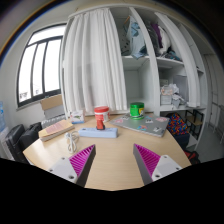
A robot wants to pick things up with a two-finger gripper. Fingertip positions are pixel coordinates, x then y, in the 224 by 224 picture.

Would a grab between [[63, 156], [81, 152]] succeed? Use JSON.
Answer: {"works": false, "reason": "misses"}

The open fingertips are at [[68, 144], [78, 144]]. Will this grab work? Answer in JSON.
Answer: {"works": true}

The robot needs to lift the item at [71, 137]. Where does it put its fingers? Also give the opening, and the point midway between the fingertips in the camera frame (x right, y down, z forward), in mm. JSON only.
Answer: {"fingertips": [[65, 147], [80, 145]], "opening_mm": 71, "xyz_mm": [-162, 143, 312]}

